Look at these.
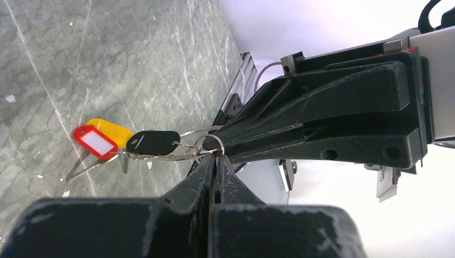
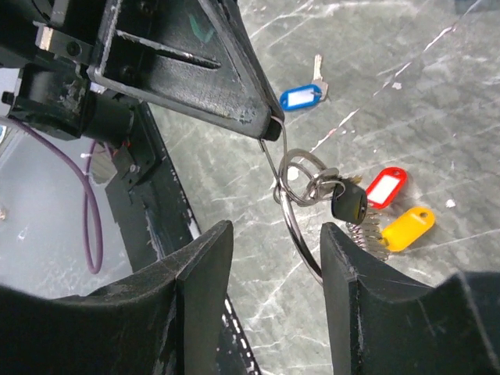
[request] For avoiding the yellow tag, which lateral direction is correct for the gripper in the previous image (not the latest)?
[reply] Right
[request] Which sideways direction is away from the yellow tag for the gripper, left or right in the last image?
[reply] Left
